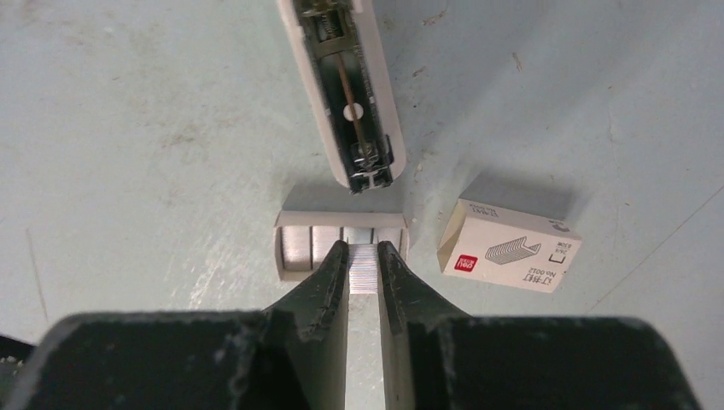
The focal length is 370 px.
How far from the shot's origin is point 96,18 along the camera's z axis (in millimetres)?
124

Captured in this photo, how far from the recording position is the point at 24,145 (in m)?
0.143

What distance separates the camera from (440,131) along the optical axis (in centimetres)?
14.9

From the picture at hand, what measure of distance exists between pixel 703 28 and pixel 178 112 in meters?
0.199

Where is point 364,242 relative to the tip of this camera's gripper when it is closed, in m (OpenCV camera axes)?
(0.000, -0.002, 0.012)

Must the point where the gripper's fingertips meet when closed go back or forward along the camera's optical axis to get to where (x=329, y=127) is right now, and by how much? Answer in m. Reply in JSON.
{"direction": "back", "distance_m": 0.027}

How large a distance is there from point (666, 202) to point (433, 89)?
0.125 m

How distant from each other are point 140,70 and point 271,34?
0.164ft

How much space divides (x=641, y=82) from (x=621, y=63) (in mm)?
13

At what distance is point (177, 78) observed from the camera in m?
0.134

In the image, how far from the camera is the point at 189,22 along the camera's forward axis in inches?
4.96

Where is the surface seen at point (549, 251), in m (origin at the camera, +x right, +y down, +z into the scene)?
(0.080, 0.020, 0.158)

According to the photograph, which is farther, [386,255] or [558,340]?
[386,255]

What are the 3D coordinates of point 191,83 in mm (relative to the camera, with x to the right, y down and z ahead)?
(-64, -45, 135)

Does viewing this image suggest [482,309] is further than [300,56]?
Yes

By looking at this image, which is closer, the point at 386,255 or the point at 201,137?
the point at 386,255

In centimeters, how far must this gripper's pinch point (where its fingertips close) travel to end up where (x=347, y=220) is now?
1.6

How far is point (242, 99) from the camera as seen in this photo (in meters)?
0.139

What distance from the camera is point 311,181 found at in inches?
6.13

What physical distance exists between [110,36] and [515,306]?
0.213 meters

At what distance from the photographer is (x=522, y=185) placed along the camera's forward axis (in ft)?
0.529

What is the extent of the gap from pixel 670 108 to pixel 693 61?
0.018 meters

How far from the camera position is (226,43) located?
0.426 feet

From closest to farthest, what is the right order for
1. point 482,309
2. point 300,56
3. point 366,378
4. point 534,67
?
1. point 300,56
2. point 534,67
3. point 482,309
4. point 366,378

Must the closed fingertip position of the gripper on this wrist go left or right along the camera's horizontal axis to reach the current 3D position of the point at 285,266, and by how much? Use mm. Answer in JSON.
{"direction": "left", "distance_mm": 36}

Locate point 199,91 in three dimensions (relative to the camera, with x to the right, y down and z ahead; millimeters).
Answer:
(-62, -43, 137)

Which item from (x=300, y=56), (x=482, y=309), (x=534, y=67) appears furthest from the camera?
(x=482, y=309)
